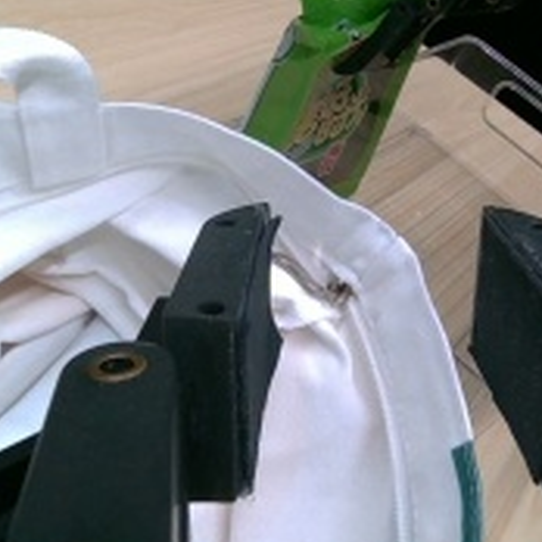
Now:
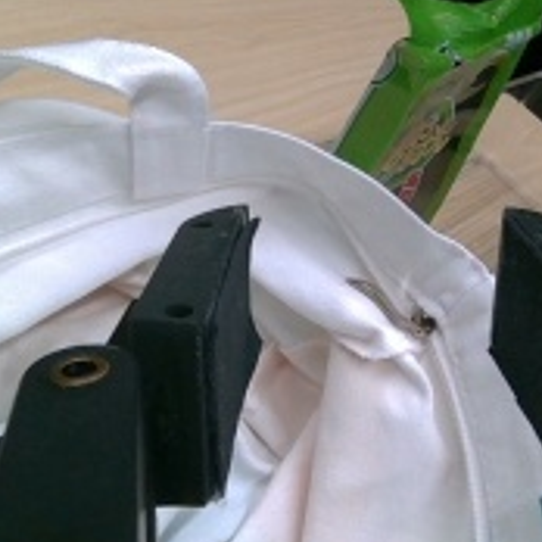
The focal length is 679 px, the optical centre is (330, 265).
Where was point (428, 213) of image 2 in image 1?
[351, 182]
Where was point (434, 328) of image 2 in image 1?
[350, 294]
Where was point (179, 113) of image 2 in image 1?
[67, 96]
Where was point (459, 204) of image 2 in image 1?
[393, 173]
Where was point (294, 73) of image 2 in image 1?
[221, 54]
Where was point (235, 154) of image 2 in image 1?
[133, 135]
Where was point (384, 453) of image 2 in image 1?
[307, 420]
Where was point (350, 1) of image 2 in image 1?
out of view
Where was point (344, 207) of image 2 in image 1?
[251, 180]
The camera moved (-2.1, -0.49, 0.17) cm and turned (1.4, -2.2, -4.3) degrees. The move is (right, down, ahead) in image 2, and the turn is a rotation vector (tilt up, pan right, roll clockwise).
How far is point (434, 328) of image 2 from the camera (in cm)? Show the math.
Same point in image 1: (350, 294)
Lens distortion: small
Without the rotation = (350, 294) rotated by (-1.4, 2.2, 4.3) degrees = (373, 313)
Shift in x = 373 − 434 = -61 px
Pixels from centre = 373 − 330 = 43 px
Depth = (focal length × move right − pixels from centre × move ahead) ÷ shift = (679 × (-2.1) − 43 × 0.17) ÷ (-61) = (-1425.9 − 7.31) ÷ (-61) = -1433.21 ÷ (-61) = 23.5 cm
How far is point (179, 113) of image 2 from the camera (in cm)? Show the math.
Same point in image 1: (67, 96)
Lens distortion: small
Without the rotation = (67, 96) rotated by (-1.4, 2.2, 4.3) degrees = (110, 98)
Shift in x = 110 − 179 = -69 px
Pixels from centre = 110 − 330 = -220 px
Depth = (focal length × move right − pixels from centre × move ahead) ÷ shift = (679 × (-2.1) − (-220) × 0.17) ÷ (-69) = (-1425.9 − (-37.4)) ÷ (-69) = -1388.5 ÷ (-69) = 20.1 cm
